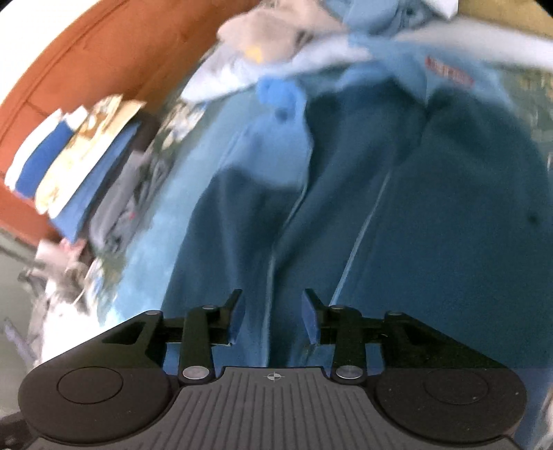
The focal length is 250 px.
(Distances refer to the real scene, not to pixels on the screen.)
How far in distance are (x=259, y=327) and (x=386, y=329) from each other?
16.0 centimetres

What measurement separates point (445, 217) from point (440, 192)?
22mm

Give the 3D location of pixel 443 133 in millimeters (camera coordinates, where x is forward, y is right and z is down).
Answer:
(180, 150, -91)

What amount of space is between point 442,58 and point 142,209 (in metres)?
0.59

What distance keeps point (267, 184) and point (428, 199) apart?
0.590 ft

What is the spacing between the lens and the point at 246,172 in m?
0.32

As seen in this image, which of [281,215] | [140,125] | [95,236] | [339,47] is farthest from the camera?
[140,125]

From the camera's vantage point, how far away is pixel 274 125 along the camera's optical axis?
1.091ft

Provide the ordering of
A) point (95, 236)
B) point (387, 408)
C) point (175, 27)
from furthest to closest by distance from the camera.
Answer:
point (175, 27) → point (95, 236) → point (387, 408)

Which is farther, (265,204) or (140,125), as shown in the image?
(140,125)

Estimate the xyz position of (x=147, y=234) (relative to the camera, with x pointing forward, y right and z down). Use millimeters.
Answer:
(474, -254, -6)

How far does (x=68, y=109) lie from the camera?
2.057 feet

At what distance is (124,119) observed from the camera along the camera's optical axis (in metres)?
0.61

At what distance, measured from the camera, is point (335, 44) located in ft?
1.12

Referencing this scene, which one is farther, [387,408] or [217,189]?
[217,189]

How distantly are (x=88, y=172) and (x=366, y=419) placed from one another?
0.80 m

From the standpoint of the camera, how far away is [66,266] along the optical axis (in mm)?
668

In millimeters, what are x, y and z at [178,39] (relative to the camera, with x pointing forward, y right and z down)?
(846, -427, -879)

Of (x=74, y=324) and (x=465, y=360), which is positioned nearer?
(x=465, y=360)

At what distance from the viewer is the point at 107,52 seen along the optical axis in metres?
0.66

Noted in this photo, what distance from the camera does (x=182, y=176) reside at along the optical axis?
49.5 centimetres

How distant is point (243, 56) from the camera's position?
1.439ft

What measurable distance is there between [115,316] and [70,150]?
491 millimetres
